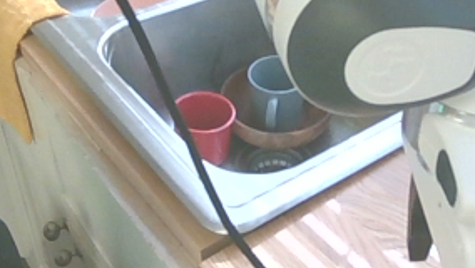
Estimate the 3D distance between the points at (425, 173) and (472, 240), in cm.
11.1
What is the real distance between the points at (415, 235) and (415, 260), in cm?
3.1
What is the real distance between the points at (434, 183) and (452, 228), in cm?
4.6
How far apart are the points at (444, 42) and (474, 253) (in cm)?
12.8
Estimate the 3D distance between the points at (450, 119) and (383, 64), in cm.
8.8
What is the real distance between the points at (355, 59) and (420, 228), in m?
0.274
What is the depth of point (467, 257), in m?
0.368
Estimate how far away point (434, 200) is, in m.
0.453
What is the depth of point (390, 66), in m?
0.322
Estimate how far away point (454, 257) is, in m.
0.408
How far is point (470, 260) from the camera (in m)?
0.367
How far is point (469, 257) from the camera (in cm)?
36.7
